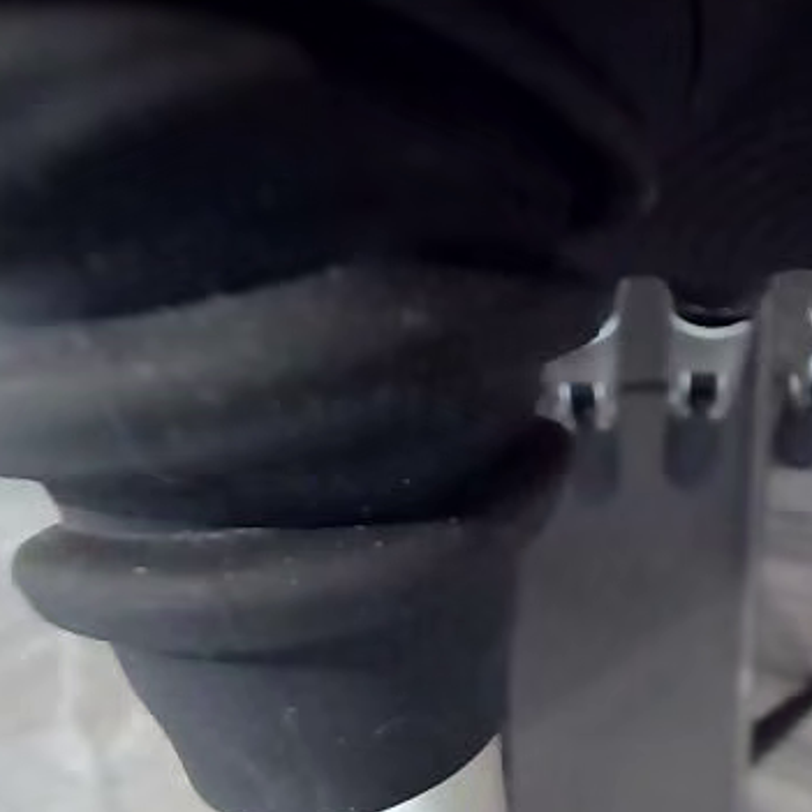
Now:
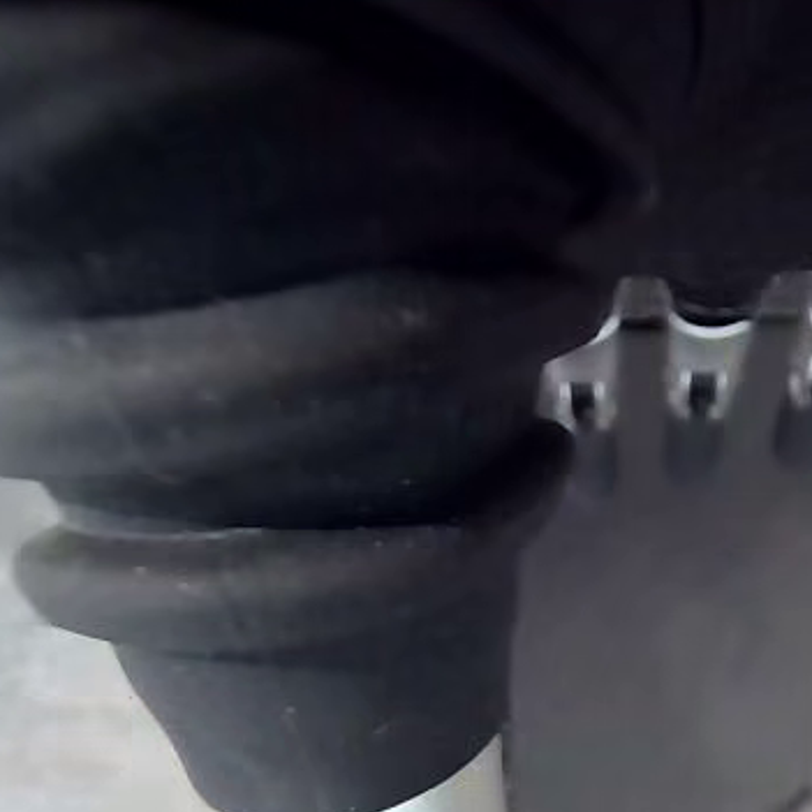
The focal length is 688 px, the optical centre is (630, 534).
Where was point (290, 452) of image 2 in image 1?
on the gripper
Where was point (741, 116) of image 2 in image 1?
on the gripper
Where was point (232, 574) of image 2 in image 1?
on the gripper
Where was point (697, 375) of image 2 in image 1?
on the gripper
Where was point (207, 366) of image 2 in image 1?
on the gripper
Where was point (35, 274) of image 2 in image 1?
on the gripper
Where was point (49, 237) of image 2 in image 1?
on the gripper
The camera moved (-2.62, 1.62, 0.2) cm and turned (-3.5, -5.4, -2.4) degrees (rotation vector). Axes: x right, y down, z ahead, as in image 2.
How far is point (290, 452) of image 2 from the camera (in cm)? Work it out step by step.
Same point in image 1: it moves with the camera, so can't triangulate
Estimated depth: about 5.0 cm
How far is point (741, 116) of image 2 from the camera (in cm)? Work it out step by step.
Same point in image 1: it moves with the camera, so can't triangulate
Estimated depth: about 6.2 cm
